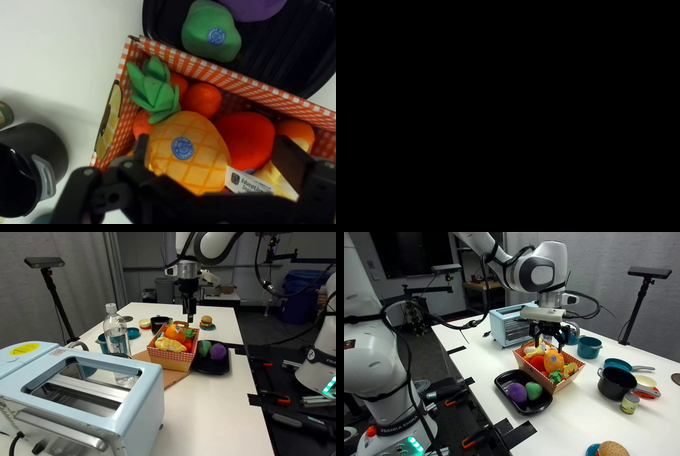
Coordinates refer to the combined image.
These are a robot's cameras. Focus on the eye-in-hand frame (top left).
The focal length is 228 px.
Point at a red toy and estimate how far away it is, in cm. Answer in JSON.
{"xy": [245, 140], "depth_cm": 26.0}
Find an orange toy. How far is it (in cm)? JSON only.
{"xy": [191, 152], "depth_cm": 21.2}
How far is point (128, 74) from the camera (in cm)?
24.5
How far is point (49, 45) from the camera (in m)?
0.320
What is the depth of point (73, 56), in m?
0.323
